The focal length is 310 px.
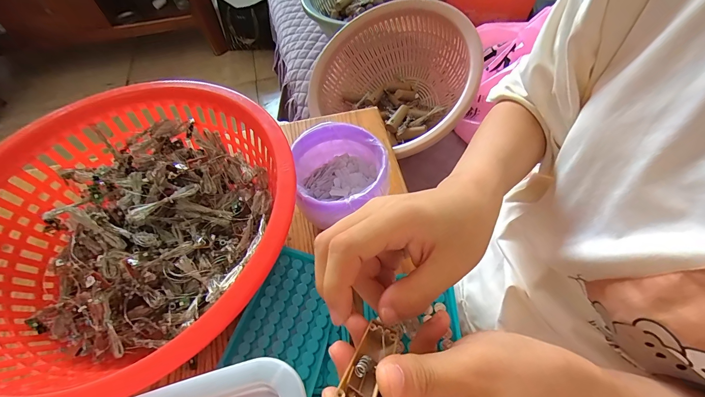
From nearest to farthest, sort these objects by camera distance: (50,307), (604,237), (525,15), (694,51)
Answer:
(694,51) → (604,237) → (50,307) → (525,15)

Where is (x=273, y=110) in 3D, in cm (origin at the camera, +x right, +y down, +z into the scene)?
(-34.5, -38.5, 136.9)

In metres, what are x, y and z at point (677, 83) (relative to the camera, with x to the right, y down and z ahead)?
(0.183, -0.065, 0.177)

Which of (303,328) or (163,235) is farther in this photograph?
(163,235)

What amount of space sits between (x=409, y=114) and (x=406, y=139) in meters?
0.042

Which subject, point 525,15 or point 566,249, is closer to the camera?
point 566,249

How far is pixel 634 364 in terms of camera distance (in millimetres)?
242

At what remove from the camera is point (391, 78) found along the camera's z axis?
0.635 m

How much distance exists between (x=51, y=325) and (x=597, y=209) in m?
0.494

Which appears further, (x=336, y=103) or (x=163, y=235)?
(x=336, y=103)

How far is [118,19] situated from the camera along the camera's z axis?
132.9cm

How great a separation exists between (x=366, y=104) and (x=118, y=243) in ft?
1.415

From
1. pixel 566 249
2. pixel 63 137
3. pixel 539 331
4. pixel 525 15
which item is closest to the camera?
pixel 566 249

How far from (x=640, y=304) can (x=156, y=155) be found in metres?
0.460

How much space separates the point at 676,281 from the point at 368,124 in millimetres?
373

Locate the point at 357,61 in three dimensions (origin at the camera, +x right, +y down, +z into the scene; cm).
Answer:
(1.0, -26.7, 61.2)

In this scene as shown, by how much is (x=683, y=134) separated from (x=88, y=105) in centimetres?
52.3

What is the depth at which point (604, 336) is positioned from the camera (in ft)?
0.827

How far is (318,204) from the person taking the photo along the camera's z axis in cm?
31.2

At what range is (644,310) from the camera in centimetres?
19.3

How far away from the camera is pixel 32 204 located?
13.59 inches

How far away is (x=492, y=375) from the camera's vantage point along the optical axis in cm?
13.4

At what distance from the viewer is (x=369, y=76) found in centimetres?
63.5
